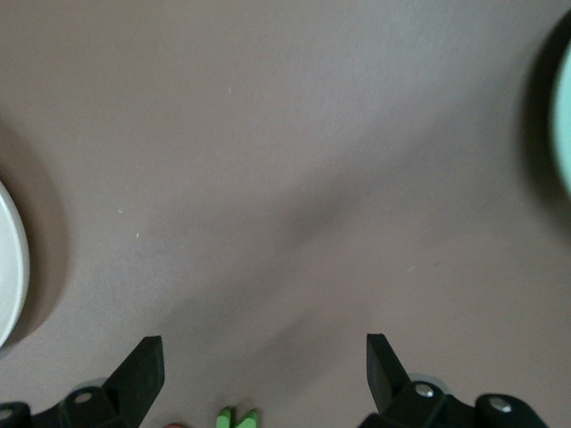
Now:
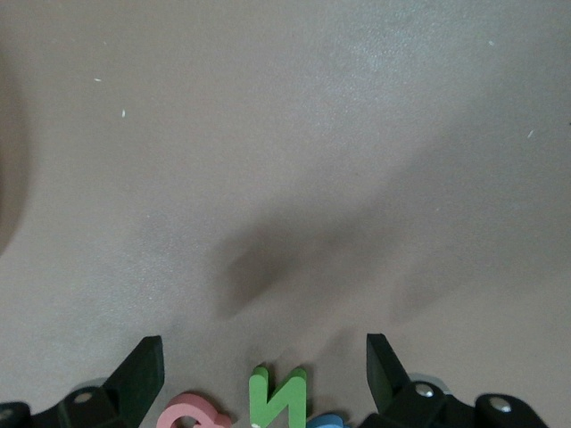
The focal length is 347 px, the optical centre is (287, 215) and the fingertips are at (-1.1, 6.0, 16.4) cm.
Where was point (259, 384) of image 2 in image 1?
[223, 422]
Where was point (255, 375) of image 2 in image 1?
[221, 416]
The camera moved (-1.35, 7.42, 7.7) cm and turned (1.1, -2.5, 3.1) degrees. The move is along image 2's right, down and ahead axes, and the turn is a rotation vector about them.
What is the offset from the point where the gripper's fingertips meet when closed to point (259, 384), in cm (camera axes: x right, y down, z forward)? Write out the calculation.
In image 1: (223, 422)
Lens distortion: small
With the camera's turn undone = (223, 422) rotated by (-1.1, 2.5, -3.1) degrees = (249, 433)
Parallax in y = 433 - 384 = 49 px
Pixels from centre = 433 - 215 = 218 px
Depth = (focal length · move down - pixels from centre · move ahead) / parallax = (347 · 7.42 - 218 · 7.7) / 49 = (2574.74 - 1678.6) / 49 = 896.14 / 49 = 18.3 cm
Right of the camera = (x - centre x) · depth / focal length = (259 - 287) · 18.3 / 347 = -1.5 cm
Down from the camera = (y - centre y) · depth / focal length = (384 - 215) · 18.3 / 347 = 8.9 cm
From the fingertips = (right, down, depth) - fingertips = (-1.5, 8.9, 18.3) - (-1.1, 6.0, 16.4) = (-0.4, 2.9, 1.9) cm
Is that point where the fingertips would close? no
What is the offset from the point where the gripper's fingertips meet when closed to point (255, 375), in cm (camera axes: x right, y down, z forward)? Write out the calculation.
In image 1: (221, 416)
Lens distortion: small
With the camera's turn undone = (221, 416) rotated by (-1.1, 2.5, -3.1) degrees = (247, 427)
Parallax in y = 427 - 375 = 52 px
Pixels from centre = 427 - 215 = 212 px
Depth = (focal length · move down - pixels from centre · move ahead) / parallax = (347 · 7.42 - 212 · 7.7) / 52 = (2574.74 - 1632.4) / 52 = 942.34 / 52 = 18.1 cm
Right of the camera ≈ -1.7 cm
Down from the camera ≈ 8.5 cm
From the fingertips = (right, down, depth) - fingertips = (-1.7, 8.5, 18.1) - (-1.1, 6.0, 16.4) = (-0.6, 2.5, 1.7) cm
Is that point where the fingertips would close? no
